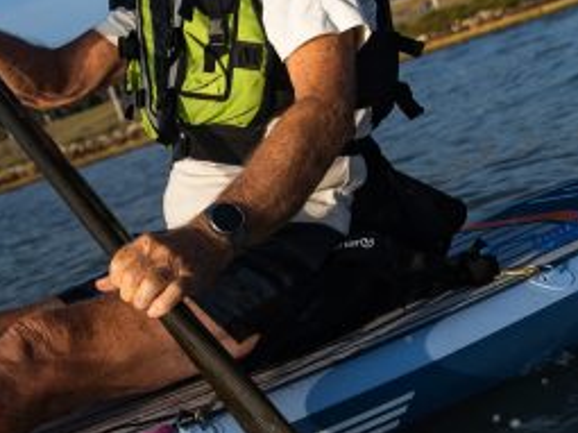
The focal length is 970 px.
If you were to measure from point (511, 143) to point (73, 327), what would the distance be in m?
9.93

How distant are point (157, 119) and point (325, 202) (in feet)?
2.87

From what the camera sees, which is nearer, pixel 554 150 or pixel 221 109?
pixel 221 109

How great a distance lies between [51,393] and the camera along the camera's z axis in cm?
370

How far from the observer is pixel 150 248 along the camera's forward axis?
2.60m

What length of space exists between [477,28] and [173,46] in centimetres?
5393

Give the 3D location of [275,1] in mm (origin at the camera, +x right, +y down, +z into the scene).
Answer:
(-51, -800, 3605)

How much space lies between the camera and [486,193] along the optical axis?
393 inches

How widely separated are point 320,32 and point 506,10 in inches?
2254

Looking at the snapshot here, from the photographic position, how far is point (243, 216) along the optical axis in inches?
115

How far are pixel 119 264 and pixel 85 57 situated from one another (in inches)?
98.9

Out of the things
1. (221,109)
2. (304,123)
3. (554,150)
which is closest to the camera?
(304,123)

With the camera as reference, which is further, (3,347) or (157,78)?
(157,78)

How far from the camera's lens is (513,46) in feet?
114

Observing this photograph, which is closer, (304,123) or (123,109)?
(304,123)

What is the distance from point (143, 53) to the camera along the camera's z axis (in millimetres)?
4333

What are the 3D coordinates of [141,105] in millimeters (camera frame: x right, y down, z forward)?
(-688, -518, 4498)

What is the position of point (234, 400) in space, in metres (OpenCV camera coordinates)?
(-0.18, 0.59, 3.25)

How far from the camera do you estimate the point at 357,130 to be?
4.02 metres

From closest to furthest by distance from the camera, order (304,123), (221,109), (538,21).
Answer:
(304,123), (221,109), (538,21)

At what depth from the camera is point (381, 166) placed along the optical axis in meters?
4.24

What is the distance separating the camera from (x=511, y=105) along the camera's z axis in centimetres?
1733

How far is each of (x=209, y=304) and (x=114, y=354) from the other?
1.62ft
